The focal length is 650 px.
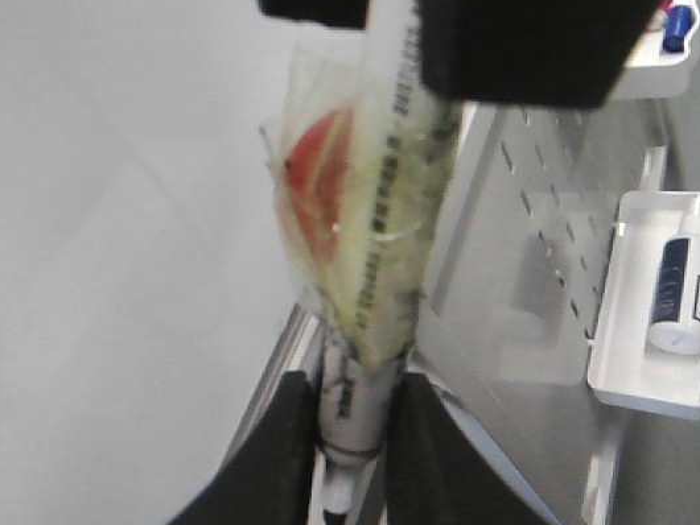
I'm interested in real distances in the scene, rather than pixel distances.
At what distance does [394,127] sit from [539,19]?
0.075ft

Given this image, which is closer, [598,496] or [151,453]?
[151,453]

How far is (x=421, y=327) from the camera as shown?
0.916 ft

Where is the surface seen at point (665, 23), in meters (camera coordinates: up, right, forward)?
(0.155, 0.203, 0.415)

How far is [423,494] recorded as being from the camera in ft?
0.27

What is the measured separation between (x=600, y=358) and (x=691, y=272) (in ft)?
0.32

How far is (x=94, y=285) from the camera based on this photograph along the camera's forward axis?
198 millimetres

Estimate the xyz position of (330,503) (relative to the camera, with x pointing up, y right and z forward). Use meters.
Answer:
(-0.041, -0.003, 0.114)

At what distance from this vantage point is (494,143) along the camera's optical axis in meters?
0.36

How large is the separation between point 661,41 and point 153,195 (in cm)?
35.3

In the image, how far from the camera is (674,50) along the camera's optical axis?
15.70 inches

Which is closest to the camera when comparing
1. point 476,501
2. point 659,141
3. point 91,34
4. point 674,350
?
point 476,501

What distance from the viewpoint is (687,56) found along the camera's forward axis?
38.5 centimetres

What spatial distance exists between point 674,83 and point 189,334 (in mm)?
335

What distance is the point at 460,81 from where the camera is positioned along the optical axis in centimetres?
7.0

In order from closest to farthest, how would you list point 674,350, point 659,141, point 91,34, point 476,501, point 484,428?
point 476,501, point 91,34, point 484,428, point 674,350, point 659,141

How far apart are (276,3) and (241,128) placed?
156mm

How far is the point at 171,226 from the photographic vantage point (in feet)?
0.70

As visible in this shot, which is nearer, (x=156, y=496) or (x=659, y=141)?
(x=156, y=496)

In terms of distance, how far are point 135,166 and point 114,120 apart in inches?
0.60

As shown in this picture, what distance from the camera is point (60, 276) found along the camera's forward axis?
0.624ft

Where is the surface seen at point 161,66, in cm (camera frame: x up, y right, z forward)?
(6.3, -6.1, 20.9)

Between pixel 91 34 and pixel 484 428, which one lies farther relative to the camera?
pixel 484 428
